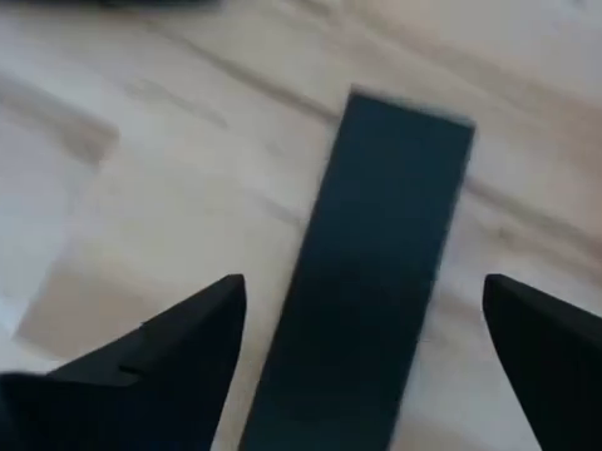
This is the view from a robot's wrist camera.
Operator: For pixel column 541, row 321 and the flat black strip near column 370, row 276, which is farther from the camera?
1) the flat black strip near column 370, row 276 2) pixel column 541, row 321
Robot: 1) the flat black strip near column 370, row 276
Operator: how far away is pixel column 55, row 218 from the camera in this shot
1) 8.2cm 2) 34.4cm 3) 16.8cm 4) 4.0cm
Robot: 3) 16.8cm
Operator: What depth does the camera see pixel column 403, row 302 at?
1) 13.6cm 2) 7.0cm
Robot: 1) 13.6cm
